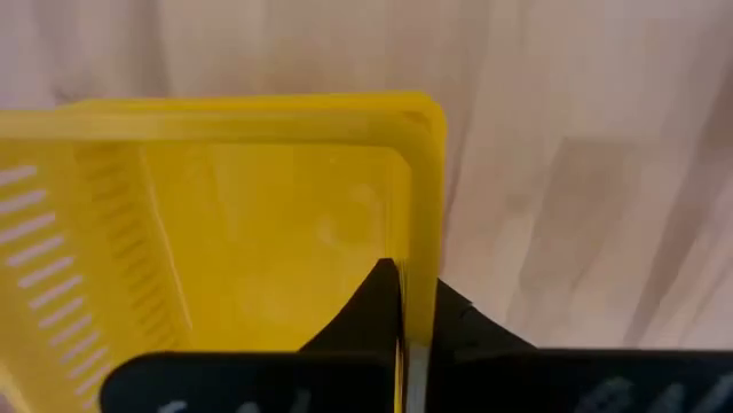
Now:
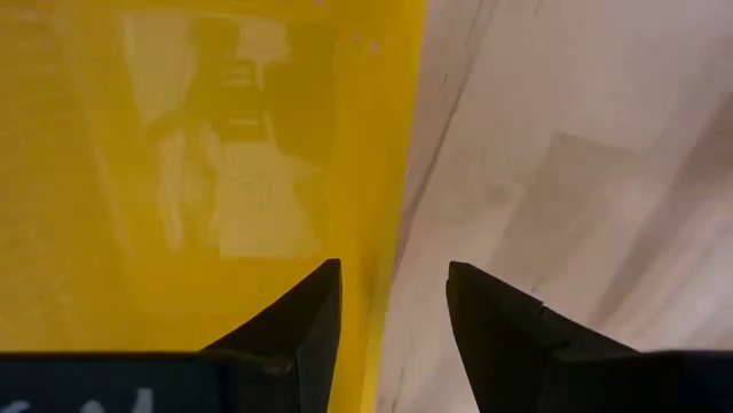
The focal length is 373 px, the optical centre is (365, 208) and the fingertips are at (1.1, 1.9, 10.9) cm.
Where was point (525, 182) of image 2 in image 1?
[543, 187]
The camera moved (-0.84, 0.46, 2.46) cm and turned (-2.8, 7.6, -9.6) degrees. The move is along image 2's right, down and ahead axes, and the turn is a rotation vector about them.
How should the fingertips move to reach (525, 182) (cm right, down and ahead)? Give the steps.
In image 1: (543, 187)
Lens distortion: small
Corrected for the turn = (543, 187) rotated by (2.8, -7.6, 9.6) degrees = (488, 195)
Parallax in x = 488 - 525 = -37 px
Pixels from centre = 488 - 365 = 123 px
Depth = (focal length * move right - pixels from centre * move ahead) / parallax = (373 * (-0.84) - 123 * 2.46) / (-37) = (-313.32 - 302.58) / (-37) = -615.9 / (-37) = 16.6 cm
Right of the camera = (x - centre x) * depth / focal length = (525 - 365) * 16.6 / 373 = 7.1 cm
Down from the camera = (y - centre y) * depth / focal length = (182 - 208) * 16.6 / 373 = -1.2 cm
Offset = (right, down, depth) - fingertips = (7.1, -1.2, 16.6) - (1.1, 1.9, 10.9) = (6.0, -3.1, 5.7) cm
Between the fingers? no
